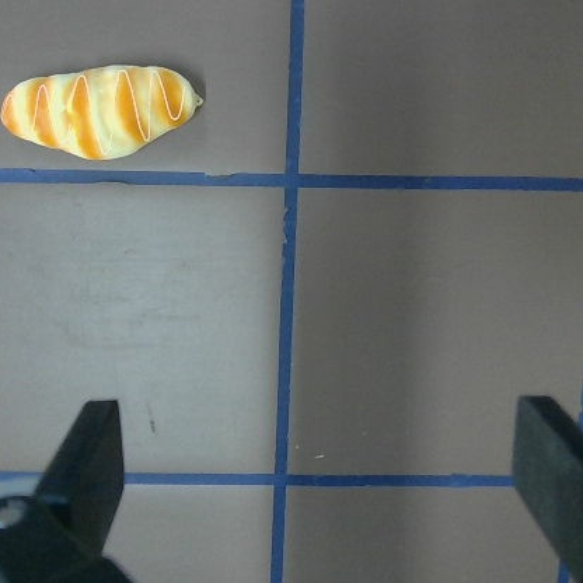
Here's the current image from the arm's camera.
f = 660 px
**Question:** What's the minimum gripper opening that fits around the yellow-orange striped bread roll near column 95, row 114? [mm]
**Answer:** 59 mm

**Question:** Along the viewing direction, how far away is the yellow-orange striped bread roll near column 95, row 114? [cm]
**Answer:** 43.5 cm

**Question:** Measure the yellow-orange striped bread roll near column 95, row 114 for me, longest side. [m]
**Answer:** 0.135 m

